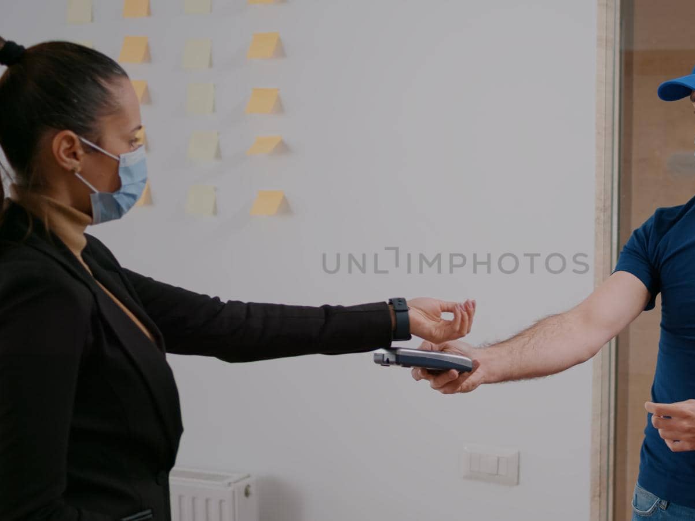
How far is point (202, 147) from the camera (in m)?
2.547
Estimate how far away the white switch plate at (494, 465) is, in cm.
227.5
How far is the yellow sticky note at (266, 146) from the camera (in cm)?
245.9
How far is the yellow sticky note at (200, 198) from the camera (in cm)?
256.2
